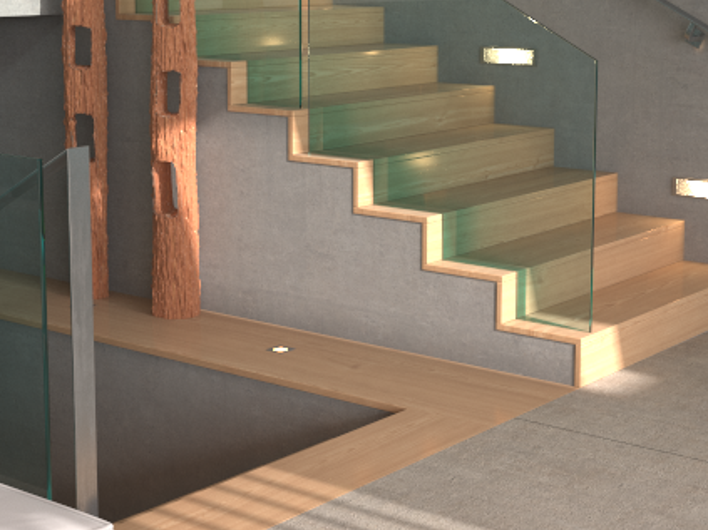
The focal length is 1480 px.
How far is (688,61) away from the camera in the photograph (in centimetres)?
614

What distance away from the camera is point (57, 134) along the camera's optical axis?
21.6ft

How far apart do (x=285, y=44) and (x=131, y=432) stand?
1.61 metres

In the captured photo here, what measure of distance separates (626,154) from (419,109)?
1.37 metres

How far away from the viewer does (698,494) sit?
4088 millimetres

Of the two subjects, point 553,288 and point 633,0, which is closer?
point 553,288

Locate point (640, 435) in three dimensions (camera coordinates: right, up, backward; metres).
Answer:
(0.88, -0.52, -4.58)

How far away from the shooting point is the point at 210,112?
5960mm

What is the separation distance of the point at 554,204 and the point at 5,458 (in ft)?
7.16

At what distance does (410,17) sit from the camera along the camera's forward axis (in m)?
5.36

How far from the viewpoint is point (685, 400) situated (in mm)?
4925

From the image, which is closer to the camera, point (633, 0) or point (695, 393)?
point (695, 393)

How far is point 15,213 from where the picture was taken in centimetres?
359

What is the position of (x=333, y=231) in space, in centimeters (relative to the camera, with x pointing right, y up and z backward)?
(-8, 13, -565)

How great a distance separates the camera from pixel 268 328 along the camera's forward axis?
5860 millimetres

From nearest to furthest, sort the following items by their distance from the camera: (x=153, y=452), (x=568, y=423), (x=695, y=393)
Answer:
(x=568, y=423)
(x=695, y=393)
(x=153, y=452)

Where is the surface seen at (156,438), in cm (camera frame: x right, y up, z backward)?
(-74, -65, -564)

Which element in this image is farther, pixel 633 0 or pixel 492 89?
pixel 633 0

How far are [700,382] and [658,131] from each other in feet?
4.95

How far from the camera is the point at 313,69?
569 cm

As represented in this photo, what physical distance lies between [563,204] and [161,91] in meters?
1.78

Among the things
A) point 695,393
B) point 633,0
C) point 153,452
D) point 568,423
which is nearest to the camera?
point 568,423

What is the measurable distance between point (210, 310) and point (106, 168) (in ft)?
2.52
